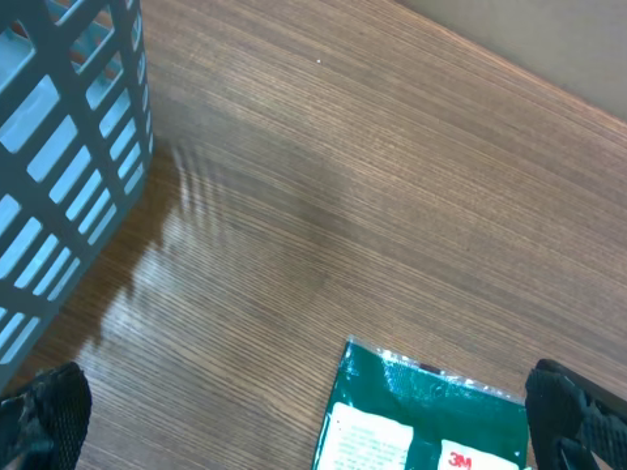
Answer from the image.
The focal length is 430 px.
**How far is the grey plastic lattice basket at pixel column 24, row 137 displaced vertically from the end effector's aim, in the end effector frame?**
Up: 4 cm.

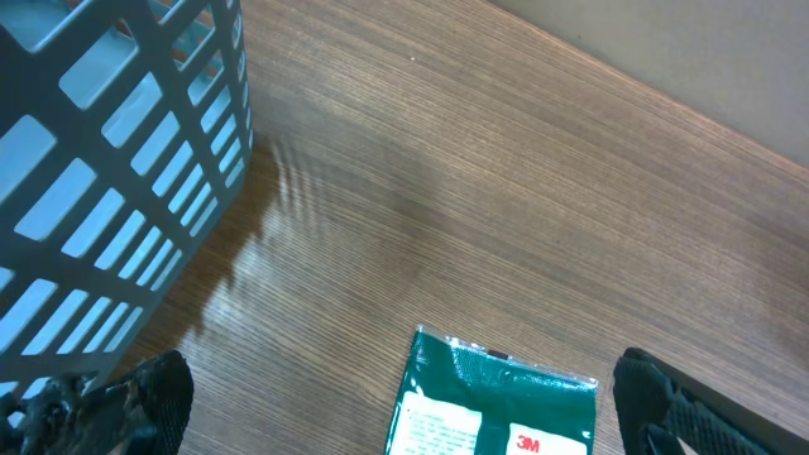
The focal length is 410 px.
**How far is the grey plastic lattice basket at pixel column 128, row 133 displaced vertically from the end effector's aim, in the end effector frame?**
Up: 4 cm.

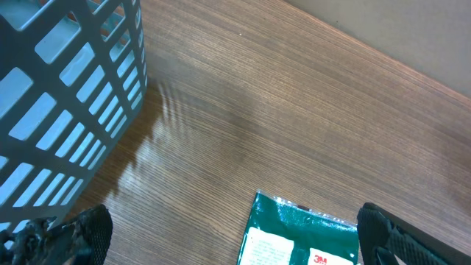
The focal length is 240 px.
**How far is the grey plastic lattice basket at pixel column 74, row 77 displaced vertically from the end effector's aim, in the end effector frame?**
Up: 4 cm.

